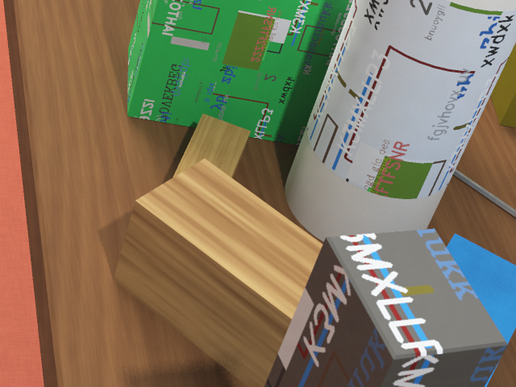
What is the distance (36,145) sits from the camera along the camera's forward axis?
666 millimetres

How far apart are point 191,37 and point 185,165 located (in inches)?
2.58

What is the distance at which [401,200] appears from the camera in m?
0.646

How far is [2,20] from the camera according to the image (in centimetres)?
218.1

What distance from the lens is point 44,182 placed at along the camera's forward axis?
25.48 inches

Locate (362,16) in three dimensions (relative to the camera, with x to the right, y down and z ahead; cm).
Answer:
(4.7, -7.9, 60.7)

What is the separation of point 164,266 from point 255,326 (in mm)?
50

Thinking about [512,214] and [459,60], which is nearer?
[459,60]

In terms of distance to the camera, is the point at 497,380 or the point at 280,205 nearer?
the point at 497,380

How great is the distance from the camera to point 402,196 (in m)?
0.644

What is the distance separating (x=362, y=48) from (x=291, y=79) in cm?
8.7

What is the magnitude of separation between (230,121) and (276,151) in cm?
3.0

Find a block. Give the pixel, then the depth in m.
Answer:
(218, 268), 0.566 m

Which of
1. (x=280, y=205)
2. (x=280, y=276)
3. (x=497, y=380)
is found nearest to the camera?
(x=280, y=276)

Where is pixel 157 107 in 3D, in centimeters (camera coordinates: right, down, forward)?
(-5.2, -4.4, 69.8)

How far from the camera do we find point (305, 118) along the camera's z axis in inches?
27.92

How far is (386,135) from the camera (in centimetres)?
62.2

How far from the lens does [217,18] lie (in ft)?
2.178
